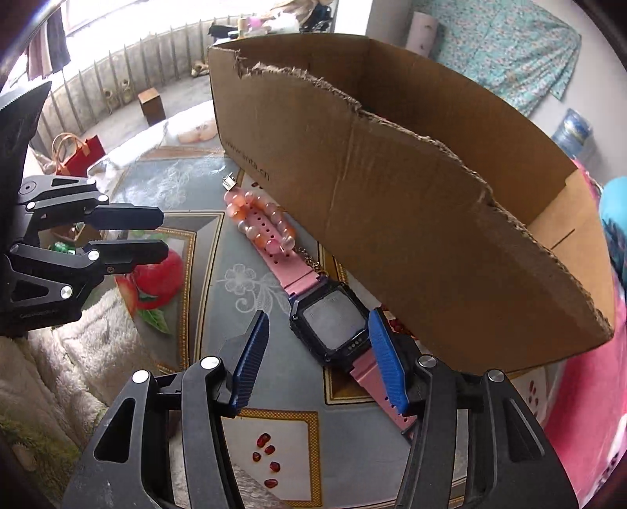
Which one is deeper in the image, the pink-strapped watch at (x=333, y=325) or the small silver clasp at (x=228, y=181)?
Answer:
For the small silver clasp at (x=228, y=181) versus the pink-strapped watch at (x=333, y=325), the deeper object is the small silver clasp.
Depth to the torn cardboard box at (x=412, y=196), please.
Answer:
Along the camera's viewing axis, the torn cardboard box at (x=412, y=196) is 10.1 cm out.
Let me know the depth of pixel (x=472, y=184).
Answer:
Seen from the camera, pixel (x=472, y=184) lies at a depth of 7.5 cm.
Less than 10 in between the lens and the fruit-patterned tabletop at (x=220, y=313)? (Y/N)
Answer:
Y
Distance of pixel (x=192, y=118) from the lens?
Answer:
The estimated depth of pixel (x=192, y=118) from the camera is 26.2 cm.
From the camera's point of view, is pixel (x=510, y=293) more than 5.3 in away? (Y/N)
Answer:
N
